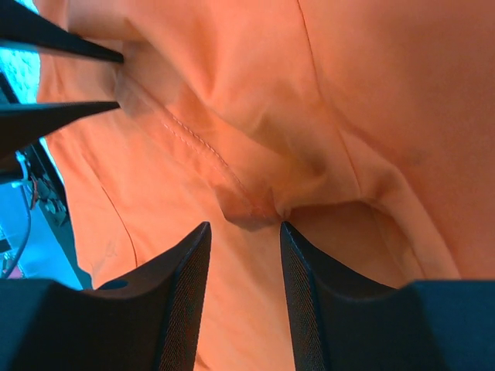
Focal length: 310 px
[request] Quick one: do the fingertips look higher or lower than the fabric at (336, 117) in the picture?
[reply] lower
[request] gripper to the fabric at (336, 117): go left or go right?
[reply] right
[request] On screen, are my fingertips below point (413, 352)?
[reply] no
